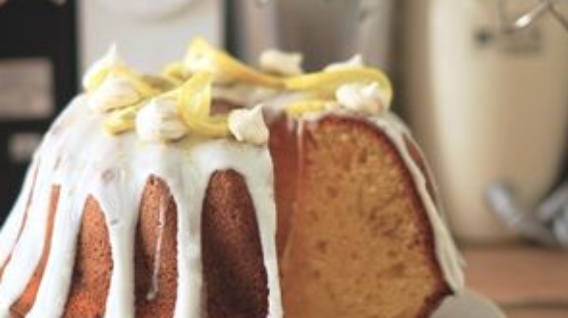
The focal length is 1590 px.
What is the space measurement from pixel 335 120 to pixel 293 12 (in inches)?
15.9

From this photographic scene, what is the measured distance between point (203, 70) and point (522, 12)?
0.44 m

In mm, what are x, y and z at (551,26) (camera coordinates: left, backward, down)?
(-213, -1268, -106)

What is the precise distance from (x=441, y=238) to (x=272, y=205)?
0.38 feet

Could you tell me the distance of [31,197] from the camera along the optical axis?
2.79 ft

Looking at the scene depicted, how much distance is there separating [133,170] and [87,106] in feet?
0.30

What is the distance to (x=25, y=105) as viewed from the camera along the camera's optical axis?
1.21 m

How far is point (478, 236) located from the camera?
1.30 metres

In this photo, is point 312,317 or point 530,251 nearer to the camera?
point 312,317

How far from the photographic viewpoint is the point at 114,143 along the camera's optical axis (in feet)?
2.62

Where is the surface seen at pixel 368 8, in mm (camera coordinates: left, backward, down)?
(-65, -1224, -116)

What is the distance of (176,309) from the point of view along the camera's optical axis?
0.76 meters

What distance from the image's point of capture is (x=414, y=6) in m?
1.29

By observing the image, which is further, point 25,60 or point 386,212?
point 25,60

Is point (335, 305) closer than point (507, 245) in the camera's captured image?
Yes

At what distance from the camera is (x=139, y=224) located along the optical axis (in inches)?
30.8

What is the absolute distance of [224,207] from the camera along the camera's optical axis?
30.7 inches

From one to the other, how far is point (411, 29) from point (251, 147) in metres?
0.54

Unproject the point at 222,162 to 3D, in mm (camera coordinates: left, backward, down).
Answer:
(30, -781, 2)

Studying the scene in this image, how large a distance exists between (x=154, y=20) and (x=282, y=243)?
1.36 ft

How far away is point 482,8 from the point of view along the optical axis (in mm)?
1246
